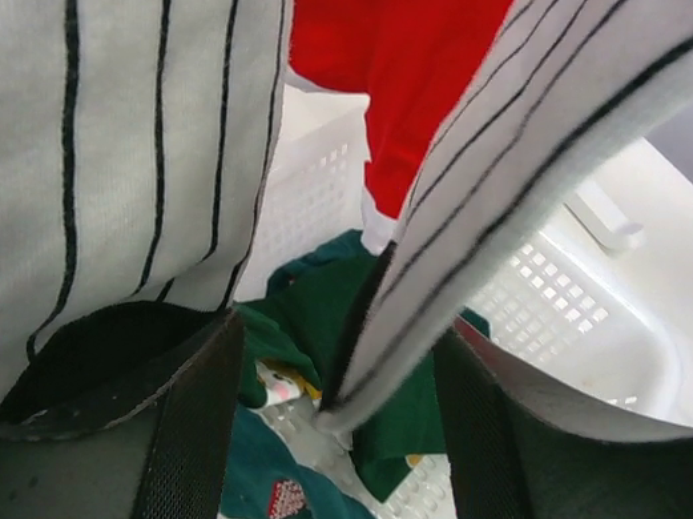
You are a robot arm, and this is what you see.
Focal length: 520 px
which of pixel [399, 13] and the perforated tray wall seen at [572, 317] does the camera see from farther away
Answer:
the perforated tray wall seen at [572, 317]
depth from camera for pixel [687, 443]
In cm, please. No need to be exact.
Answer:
4 cm
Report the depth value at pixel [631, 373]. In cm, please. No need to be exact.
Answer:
32 cm
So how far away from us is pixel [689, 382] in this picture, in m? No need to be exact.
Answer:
0.44 m
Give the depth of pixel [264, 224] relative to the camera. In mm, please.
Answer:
331 mm
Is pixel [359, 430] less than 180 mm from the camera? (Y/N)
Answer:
N
